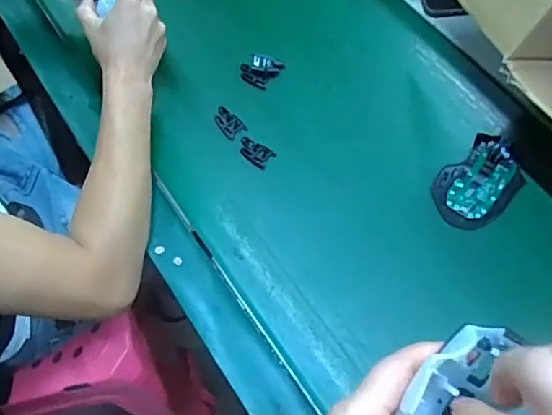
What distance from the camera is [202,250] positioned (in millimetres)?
609

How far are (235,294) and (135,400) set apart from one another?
0.41 metres

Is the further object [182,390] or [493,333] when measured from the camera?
[182,390]

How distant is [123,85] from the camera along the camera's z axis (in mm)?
604

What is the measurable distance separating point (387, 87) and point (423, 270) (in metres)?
0.24

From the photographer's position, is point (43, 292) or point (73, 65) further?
point (73, 65)

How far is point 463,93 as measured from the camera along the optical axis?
0.69m

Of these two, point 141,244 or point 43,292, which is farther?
point 141,244

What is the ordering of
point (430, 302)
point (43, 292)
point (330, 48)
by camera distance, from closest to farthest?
1. point (43, 292)
2. point (430, 302)
3. point (330, 48)

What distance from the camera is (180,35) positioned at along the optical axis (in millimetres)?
728

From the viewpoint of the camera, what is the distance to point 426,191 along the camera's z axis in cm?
62.7

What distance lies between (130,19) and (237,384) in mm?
395

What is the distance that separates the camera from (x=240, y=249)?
1.993 ft

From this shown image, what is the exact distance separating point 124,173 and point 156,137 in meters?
0.10

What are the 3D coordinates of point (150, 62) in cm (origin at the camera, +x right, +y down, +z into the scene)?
(-14.0, -16.2, 63.6)

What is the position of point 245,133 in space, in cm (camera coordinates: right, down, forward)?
(-3.6, -8.7, 66.9)

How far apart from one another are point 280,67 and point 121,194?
10.41 inches

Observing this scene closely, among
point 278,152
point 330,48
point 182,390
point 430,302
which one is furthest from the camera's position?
point 182,390

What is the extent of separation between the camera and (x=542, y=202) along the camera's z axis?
0.61m

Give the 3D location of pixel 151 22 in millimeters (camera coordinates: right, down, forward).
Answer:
(-136, -203, 625)

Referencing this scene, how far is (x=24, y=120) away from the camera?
0.90 meters

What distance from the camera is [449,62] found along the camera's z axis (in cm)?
71.6

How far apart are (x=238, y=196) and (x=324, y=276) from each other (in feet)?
0.43
